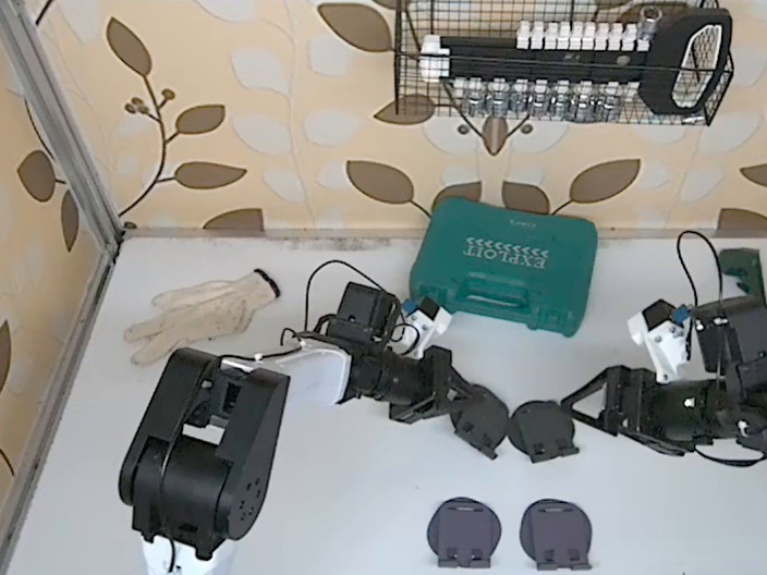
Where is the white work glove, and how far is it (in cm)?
(201, 310), 112.9 cm
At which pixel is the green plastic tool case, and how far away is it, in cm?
(499, 261), 113.2 cm
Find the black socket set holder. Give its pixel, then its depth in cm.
(682, 59), 85.0 cm
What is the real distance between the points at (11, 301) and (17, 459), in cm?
20.5
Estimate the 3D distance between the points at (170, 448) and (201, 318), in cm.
55.4
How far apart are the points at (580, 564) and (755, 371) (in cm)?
32.8
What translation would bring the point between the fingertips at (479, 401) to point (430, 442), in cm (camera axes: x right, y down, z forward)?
-6.0, 4.8, -1.7
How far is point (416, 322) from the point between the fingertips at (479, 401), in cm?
12.6
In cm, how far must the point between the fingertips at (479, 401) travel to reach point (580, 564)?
22.5
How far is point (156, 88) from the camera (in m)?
1.074
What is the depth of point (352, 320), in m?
0.870
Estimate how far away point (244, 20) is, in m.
0.988
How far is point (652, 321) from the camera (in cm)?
82.3
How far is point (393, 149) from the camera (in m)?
1.127
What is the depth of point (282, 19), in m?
0.986
